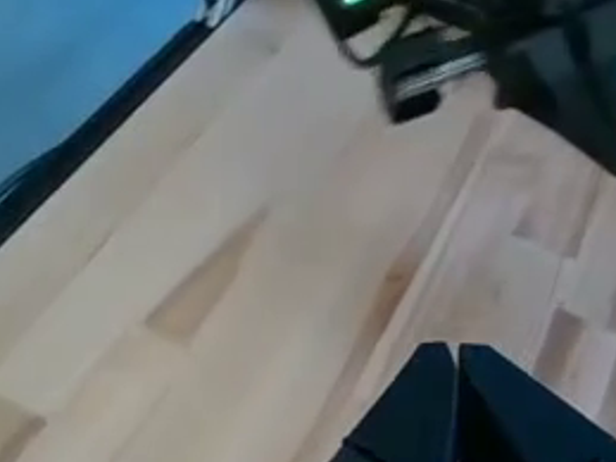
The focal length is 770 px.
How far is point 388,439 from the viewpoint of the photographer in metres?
0.073

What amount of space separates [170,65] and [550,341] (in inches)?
13.19

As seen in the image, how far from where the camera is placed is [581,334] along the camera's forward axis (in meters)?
0.455

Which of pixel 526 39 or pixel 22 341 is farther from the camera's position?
pixel 22 341

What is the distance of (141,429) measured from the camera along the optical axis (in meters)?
0.415

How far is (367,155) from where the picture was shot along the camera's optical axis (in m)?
0.536

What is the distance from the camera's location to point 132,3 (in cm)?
189.7

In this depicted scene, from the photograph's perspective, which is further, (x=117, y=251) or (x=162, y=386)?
(x=117, y=251)

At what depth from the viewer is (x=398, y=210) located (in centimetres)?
50.8

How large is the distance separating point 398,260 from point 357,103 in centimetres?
14.0

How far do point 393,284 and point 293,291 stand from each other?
2.42 inches

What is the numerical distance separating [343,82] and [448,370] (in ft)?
1.652

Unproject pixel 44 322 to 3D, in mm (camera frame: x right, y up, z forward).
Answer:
(-147, -52, 452)

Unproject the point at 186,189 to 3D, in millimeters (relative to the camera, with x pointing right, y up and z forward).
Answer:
(-76, 27, 512)

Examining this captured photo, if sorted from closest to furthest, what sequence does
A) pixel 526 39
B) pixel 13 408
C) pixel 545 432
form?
pixel 545 432 → pixel 526 39 → pixel 13 408

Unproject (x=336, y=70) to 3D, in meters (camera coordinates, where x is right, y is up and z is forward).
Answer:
(0.023, 0.121, 0.586)

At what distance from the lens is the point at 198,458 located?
40.6cm

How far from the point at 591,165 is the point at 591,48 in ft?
0.673

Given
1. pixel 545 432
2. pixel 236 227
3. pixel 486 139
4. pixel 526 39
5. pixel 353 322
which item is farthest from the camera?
pixel 486 139

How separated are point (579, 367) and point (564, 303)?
0.045 meters

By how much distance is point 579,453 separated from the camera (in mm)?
69

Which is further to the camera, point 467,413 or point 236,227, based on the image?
point 236,227

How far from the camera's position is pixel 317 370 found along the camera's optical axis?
0.437 m
